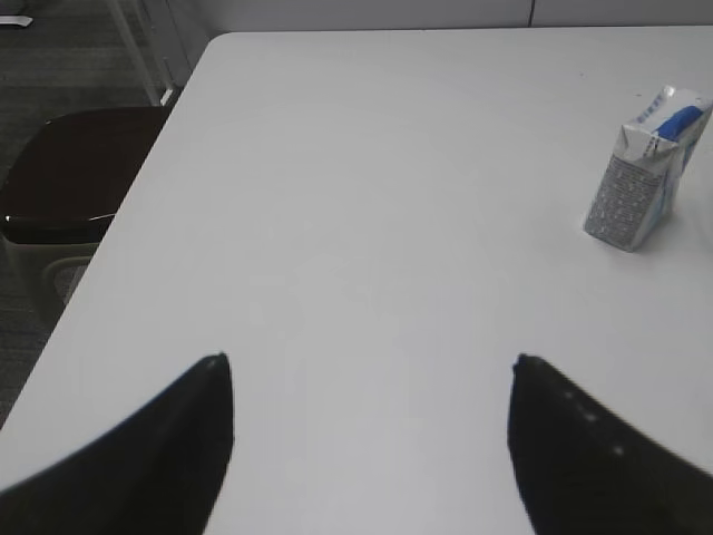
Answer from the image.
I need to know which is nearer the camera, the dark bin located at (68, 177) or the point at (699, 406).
The point at (699, 406).
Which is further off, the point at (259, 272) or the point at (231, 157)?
The point at (231, 157).
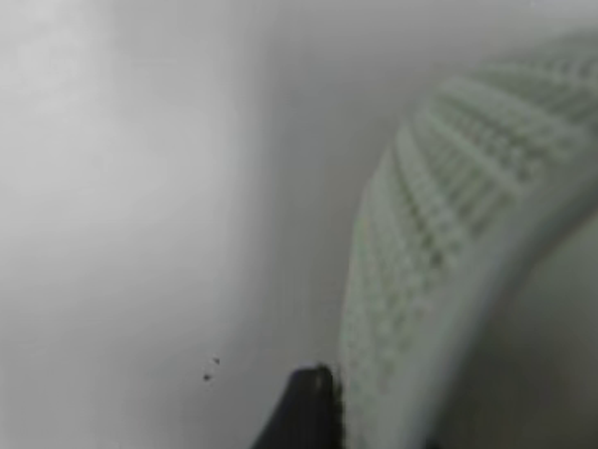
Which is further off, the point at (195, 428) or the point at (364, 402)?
The point at (195, 428).
